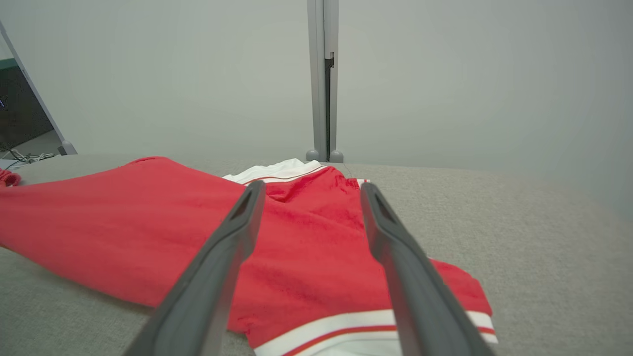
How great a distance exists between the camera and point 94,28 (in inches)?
25.16

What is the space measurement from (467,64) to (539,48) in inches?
5.56

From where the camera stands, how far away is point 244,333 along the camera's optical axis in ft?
0.541

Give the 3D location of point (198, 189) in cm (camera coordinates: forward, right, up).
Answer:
(28.9, -14.1, -1.7)

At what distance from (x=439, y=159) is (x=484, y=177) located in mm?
303

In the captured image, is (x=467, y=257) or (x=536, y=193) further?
(x=536, y=193)

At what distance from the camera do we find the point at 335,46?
1.833 ft

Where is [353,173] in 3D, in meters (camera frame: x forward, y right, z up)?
(0.378, 0.059, 0.002)

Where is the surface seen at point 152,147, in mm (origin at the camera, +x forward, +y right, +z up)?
(820, -561, 97)

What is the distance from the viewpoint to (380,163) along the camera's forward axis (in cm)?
69.7

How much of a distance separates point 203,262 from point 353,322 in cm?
13.5

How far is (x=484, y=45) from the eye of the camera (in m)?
0.501

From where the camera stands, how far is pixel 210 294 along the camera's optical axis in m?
0.061

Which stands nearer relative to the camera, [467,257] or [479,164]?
[467,257]

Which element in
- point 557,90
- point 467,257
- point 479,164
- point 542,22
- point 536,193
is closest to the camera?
point 467,257

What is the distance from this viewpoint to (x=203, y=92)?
2.229ft

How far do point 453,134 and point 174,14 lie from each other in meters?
0.763

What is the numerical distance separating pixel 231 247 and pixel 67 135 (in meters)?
1.232

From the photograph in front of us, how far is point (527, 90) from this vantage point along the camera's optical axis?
0.524 m

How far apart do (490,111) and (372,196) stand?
63.1 cm

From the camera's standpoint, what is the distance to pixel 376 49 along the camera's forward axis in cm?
54.6

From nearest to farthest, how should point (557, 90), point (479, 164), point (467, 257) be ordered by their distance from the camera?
point (467, 257), point (557, 90), point (479, 164)

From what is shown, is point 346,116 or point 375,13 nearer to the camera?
point 375,13
